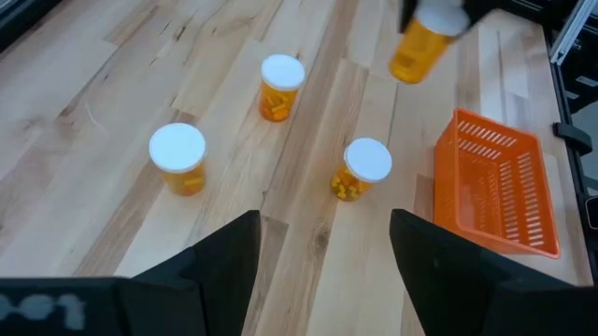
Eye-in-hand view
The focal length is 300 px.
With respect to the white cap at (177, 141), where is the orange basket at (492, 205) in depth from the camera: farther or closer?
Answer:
Farther
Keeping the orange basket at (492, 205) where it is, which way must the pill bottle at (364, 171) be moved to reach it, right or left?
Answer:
Right
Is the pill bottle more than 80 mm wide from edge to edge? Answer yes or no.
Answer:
No
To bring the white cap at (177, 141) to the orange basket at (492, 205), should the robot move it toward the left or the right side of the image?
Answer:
Right
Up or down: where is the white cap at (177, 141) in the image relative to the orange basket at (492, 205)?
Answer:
Up
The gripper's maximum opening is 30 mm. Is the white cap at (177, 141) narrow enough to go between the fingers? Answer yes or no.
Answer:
No
